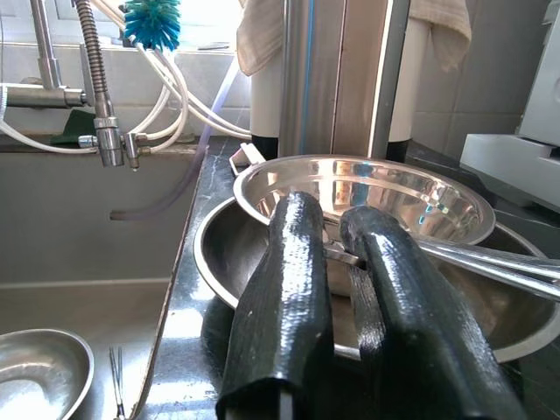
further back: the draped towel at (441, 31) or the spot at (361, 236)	The draped towel at (441, 31)
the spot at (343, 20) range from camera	0.291 metres
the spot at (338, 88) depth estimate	0.309 metres
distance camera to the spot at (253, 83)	0.412 metres
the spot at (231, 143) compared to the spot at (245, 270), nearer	The spot at (245, 270)
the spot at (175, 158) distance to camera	0.490 metres
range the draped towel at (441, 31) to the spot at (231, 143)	0.295 metres
